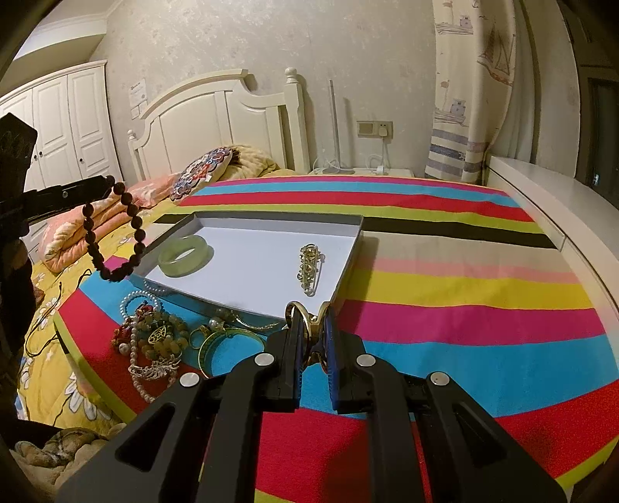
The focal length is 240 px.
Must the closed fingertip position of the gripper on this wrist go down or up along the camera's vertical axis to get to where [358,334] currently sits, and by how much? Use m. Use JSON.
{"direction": "down", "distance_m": 0.027}

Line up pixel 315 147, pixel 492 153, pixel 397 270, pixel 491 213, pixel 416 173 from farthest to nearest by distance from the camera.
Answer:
pixel 315 147
pixel 416 173
pixel 492 153
pixel 491 213
pixel 397 270

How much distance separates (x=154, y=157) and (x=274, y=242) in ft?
6.06

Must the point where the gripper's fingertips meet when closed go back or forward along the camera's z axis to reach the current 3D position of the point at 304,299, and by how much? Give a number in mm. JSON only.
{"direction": "forward", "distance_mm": 93}

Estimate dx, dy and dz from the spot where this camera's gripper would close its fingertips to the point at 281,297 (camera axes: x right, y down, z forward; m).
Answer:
(-0.029, 0.003, 0.099)

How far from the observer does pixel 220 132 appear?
122.6 cm

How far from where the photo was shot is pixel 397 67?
803mm

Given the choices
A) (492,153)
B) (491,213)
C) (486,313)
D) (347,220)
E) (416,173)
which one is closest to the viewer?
(486,313)

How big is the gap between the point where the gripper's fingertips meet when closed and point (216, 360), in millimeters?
105

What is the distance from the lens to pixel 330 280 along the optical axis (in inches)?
9.42

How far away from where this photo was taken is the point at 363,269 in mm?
252

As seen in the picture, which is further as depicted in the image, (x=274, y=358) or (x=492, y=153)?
(x=492, y=153)

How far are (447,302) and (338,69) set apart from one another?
3.873 ft

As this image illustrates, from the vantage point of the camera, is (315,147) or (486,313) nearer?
(486,313)

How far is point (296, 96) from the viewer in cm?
97.3

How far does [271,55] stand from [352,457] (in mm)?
1458

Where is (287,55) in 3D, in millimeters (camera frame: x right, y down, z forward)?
(-121, -1035, 904)

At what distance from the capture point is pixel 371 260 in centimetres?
26.5

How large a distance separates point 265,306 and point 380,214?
0.23 m

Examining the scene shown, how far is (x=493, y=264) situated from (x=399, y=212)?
0.17m

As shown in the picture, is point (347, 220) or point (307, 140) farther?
point (307, 140)

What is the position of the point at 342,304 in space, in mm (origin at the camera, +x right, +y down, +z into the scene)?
(28, 44, 213)

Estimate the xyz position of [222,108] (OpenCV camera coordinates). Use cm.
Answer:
(-51.4, -85.8, 112.6)

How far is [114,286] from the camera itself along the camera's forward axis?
0.28 m

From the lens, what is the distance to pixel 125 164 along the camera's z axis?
1697mm

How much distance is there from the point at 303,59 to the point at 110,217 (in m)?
1.35

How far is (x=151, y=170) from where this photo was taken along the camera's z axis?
157.3 cm
